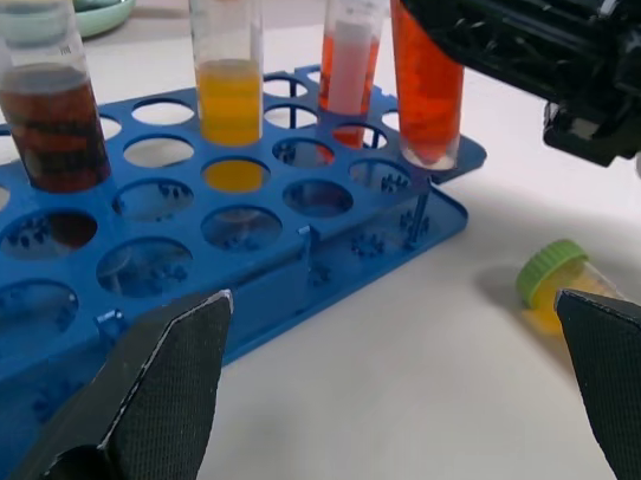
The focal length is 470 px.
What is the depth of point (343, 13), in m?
0.22
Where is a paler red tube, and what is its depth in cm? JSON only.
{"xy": [353, 63], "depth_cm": 23.7}
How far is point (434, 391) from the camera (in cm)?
17.8
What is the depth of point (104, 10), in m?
0.40
